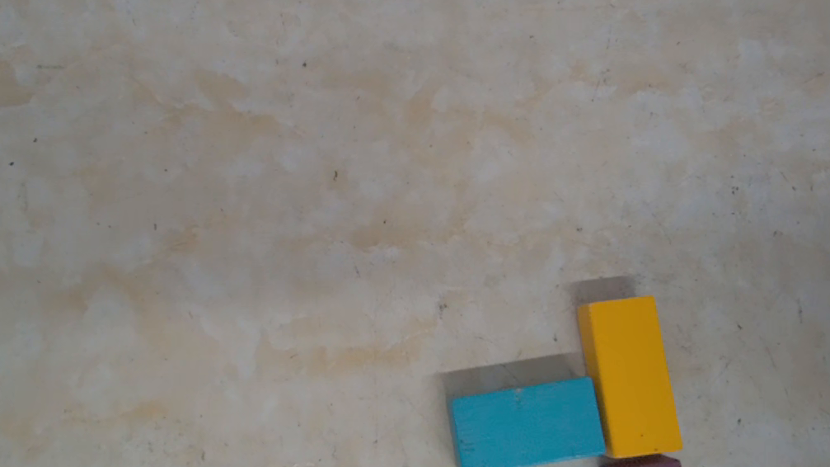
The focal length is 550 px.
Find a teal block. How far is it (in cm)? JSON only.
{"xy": [515, 429], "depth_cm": 22.5}
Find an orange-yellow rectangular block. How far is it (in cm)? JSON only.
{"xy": [620, 326], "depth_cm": 23.3}
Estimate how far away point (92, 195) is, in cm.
25.9
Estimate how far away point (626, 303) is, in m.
0.234
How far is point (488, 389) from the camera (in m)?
0.241
